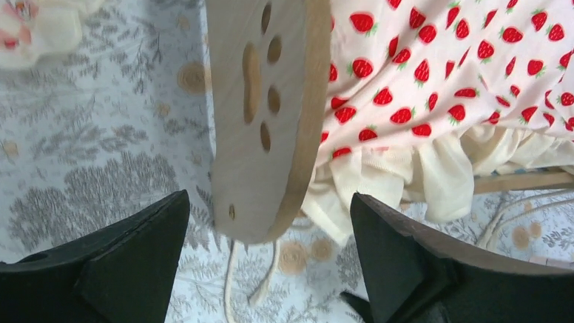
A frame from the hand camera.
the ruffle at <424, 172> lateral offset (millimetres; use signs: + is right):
130
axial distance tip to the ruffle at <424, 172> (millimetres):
84
